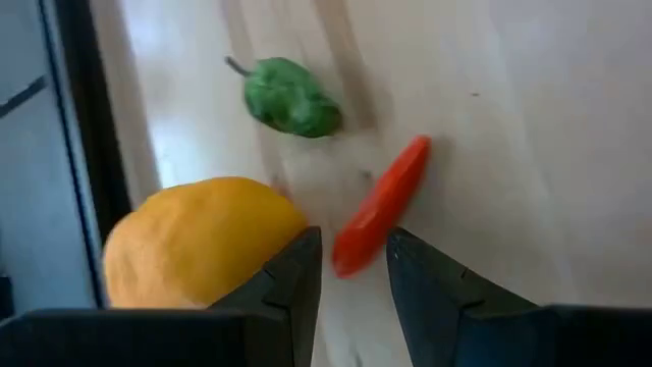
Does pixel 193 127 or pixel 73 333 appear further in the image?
pixel 193 127

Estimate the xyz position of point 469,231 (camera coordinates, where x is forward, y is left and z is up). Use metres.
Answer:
(0.108, -0.046, -0.015)

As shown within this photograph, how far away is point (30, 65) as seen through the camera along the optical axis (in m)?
0.205

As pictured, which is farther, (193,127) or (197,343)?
(193,127)

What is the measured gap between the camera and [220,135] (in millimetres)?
150

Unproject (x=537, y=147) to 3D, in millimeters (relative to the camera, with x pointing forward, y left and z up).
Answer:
(99, -64, 12)

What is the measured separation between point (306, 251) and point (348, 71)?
0.242 ft

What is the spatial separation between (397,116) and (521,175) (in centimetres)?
4.4

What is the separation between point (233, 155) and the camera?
14.7 centimetres

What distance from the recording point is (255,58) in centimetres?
14.2

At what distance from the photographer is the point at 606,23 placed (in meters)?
0.092

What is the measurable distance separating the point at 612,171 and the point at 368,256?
0.247 ft

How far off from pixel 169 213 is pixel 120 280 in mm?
27

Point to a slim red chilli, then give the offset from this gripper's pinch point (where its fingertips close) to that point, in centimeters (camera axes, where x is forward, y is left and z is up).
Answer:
(382,204), offset (0.0, -0.8, 1.3)

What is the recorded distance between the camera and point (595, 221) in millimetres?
94

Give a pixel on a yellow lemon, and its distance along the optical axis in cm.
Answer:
[199, 240], 9.3 cm

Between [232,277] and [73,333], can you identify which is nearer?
[73,333]

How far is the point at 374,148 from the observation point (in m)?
0.121

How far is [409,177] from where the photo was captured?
0.355 ft
